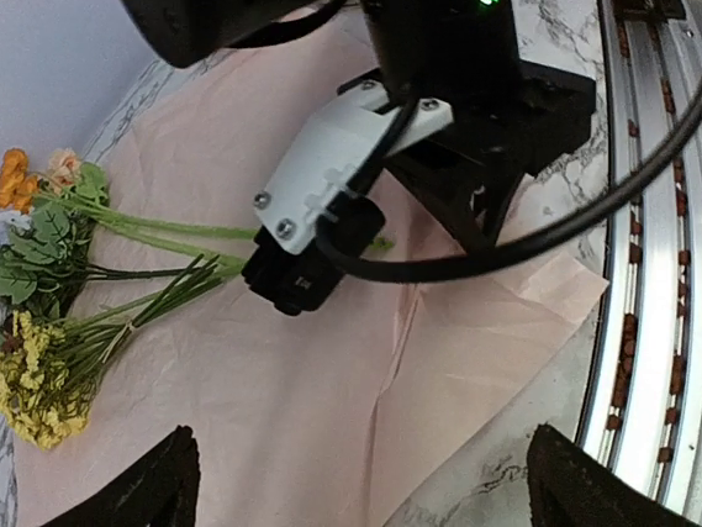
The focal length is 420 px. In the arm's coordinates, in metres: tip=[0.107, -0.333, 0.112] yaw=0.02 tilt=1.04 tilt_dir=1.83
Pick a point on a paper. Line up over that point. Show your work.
Paper: at (323, 412)
Spot straight below the gripper: (447, 460)
Error right in the image ≈ -0.065 m
Error up in the image ≈ 0.029 m
Image right, in the arm's axes = (cos(yaw), sin(yaw)) = (cos(0.02), sin(0.02)) = (1.000, 0.020)
Image up, in the arm's axes = (-sin(yaw), cos(yaw)) = (-0.020, 1.000)
Move = error right × image right + error up × image up = -0.065 × (1.000, 0.020) + 0.029 × (-0.020, 1.000) = (-0.066, 0.028) m
Target = tip + move = (0.107, -0.333) + (-0.066, 0.028) = (0.041, -0.305) m
Length of the move = √((-0.066)² + 0.028²) = 0.072 m
Already lined up (within 0.02 m)? 0.072 ≥ 0.02, so no
